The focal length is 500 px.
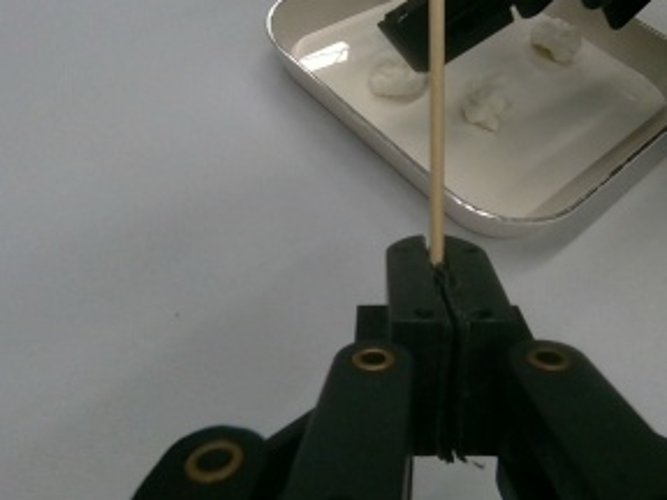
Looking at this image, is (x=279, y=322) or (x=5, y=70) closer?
(x=279, y=322)

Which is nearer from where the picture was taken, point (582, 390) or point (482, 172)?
point (582, 390)

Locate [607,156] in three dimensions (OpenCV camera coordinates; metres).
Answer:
(0.112, -0.038, 0.194)

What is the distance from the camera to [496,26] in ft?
0.572

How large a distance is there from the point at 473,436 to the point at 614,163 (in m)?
0.162

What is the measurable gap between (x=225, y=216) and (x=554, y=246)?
11.5 centimetres

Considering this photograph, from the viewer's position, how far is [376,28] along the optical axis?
0.773ft

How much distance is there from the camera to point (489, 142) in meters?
0.197

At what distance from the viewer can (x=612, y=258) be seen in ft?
0.556

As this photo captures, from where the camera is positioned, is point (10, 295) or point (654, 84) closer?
point (10, 295)

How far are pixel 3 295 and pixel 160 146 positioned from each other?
71 mm

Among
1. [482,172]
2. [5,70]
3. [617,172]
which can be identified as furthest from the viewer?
[5,70]

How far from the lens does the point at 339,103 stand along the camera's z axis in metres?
0.184

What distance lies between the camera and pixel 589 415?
2.19 inches

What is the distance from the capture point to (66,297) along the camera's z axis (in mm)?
158

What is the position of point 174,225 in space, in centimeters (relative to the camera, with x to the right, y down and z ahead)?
(-5.2, -0.8, 17.3)

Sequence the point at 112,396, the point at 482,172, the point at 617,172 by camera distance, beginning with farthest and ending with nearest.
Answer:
the point at 482,172
the point at 617,172
the point at 112,396

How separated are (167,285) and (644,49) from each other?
230mm

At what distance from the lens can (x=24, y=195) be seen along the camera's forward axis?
0.585 feet

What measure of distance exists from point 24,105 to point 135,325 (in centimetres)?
11.0

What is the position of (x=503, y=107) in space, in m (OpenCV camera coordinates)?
(0.071, -0.060, 0.205)

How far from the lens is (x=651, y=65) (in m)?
0.220

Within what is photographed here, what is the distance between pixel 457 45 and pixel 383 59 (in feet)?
0.165
